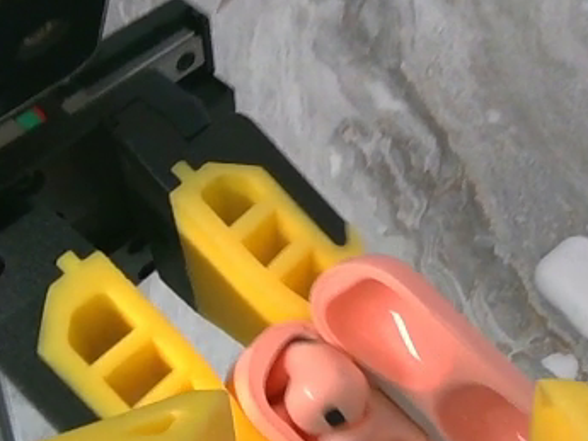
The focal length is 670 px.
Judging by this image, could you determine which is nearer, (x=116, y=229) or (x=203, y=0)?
(x=116, y=229)

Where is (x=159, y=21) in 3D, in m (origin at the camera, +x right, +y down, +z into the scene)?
(-0.033, -0.049, 0.165)

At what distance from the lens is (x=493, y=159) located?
43.5cm

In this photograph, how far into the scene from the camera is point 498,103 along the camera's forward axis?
455 millimetres

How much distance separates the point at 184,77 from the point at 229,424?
10.4 cm

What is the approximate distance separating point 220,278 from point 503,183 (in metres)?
0.319

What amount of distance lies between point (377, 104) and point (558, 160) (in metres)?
0.136

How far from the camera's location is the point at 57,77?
0.398 ft

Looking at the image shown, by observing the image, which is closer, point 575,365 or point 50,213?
point 50,213

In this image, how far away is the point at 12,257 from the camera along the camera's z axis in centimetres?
13.9

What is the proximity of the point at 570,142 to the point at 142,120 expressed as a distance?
1.149 ft

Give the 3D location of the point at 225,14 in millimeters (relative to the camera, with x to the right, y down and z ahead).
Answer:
(-58, -176, 564)

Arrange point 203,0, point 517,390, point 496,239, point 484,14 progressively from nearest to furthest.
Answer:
point 517,390, point 496,239, point 484,14, point 203,0

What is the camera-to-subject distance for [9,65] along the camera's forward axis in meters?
0.106

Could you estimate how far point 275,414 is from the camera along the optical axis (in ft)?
0.425

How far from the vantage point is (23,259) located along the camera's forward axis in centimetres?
13.9

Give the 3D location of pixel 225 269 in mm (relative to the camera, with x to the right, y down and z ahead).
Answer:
(-14, 10, 144)

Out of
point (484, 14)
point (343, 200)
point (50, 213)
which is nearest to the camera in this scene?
point (50, 213)

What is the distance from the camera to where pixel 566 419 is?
77mm

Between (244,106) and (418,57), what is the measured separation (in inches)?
5.43

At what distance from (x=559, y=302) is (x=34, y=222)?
31.0cm

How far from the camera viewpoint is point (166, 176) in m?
0.149

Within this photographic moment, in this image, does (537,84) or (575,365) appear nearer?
(575,365)
